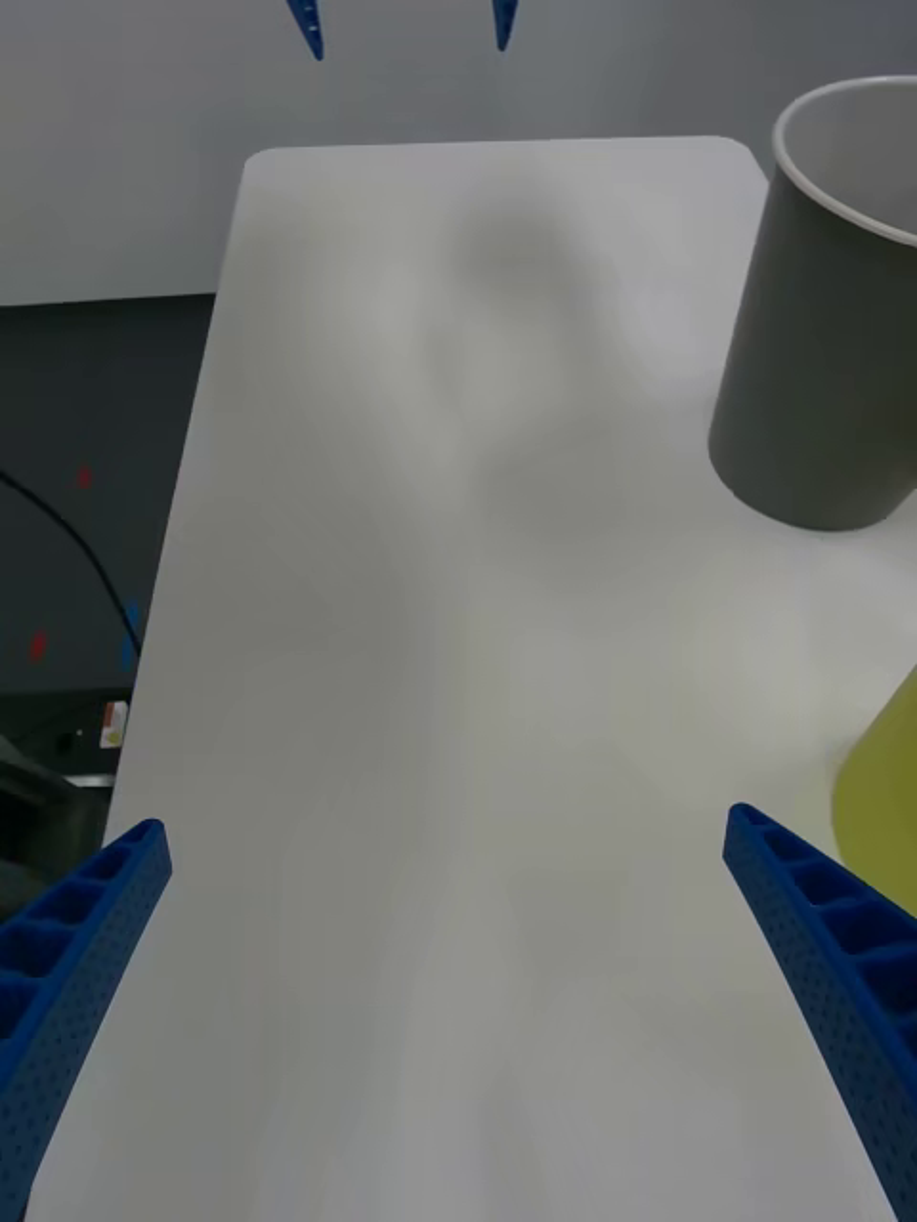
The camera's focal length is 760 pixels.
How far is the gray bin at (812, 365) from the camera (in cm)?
48.5
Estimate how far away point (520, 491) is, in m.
0.58
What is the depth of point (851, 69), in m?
1.66
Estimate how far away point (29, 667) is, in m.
1.38
